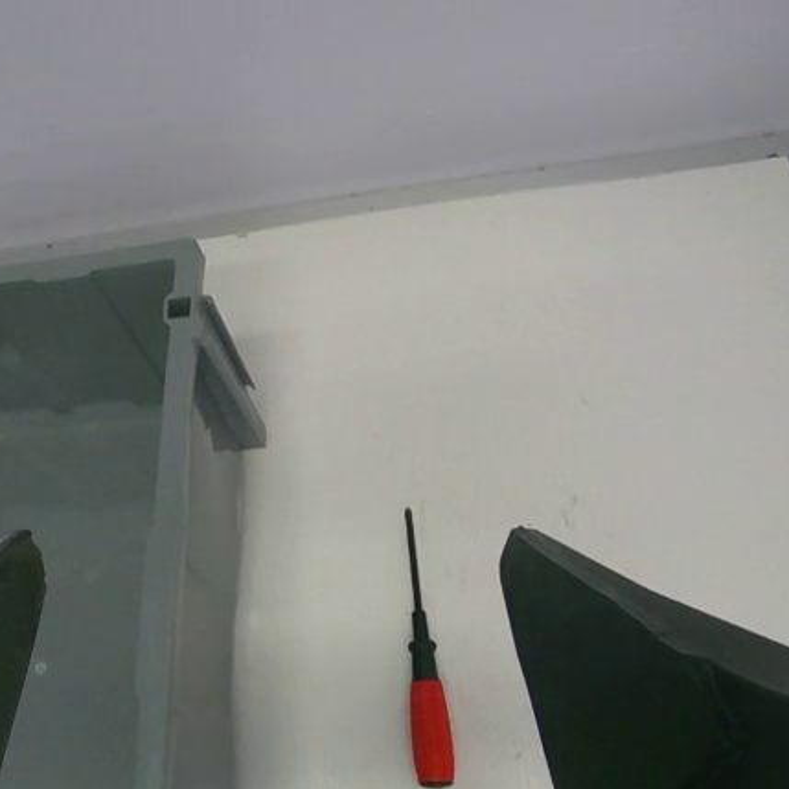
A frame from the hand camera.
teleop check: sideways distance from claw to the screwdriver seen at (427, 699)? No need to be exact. right: 0.08 metres
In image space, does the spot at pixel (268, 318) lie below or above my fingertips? above
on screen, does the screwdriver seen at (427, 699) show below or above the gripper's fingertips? below
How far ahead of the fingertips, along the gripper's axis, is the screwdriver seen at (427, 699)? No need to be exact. 0.09 metres
